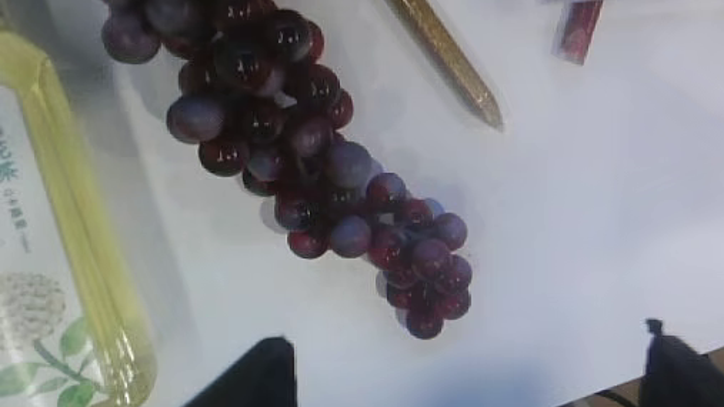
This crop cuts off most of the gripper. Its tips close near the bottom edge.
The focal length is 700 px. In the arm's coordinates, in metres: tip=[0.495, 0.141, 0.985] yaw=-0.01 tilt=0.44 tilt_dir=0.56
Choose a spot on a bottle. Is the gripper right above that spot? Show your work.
Bottle: at (77, 360)
Where the gripper would land: (302, 223)
Gap right in the picture ≈ -0.080 m
Gap up in the picture ≈ -0.040 m
Picture right, in the arm's axes = (cos(yaw), sin(yaw)) = (cos(-0.01), sin(-0.01)) = (1.000, -0.010)
Picture up, in the arm's axes = (-sin(yaw), cos(yaw)) = (0.010, 1.000)
Move = gap right * picture right + gap up * picture up = -0.080 * (1.000, -0.010) + (-0.040) * (0.010, 1.000) = (-0.080, -0.039) m
Goal = tip + move = (0.495, 0.141) + (-0.080, -0.039) = (0.415, 0.102) m
Distance to move = sqrt((-0.080)^2 + (-0.039)^2) = 0.089 m
Lined up (within 0.02 m)? 0.089 >= 0.02, so no
